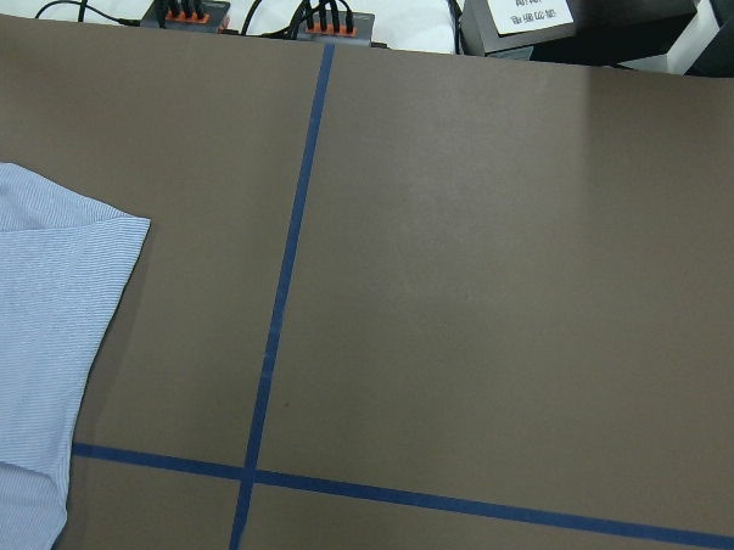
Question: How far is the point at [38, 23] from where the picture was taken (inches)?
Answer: 22.1 in

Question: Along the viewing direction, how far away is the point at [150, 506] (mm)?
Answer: 437 mm

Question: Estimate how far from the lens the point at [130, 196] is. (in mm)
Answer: 510 mm

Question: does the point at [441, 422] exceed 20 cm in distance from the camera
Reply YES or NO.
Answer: YES

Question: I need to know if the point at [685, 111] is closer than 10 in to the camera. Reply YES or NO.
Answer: NO

